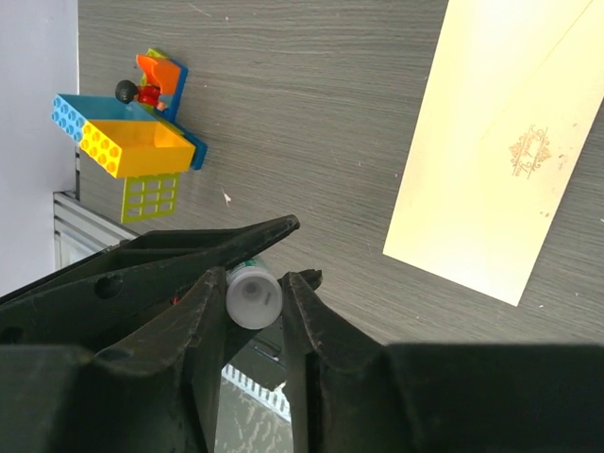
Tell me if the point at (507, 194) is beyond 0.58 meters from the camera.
nope
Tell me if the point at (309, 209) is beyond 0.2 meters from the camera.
yep
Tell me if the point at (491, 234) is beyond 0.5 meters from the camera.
nope
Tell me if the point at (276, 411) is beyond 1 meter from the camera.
nope
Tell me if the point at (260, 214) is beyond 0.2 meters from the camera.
yep
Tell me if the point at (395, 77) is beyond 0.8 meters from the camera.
nope
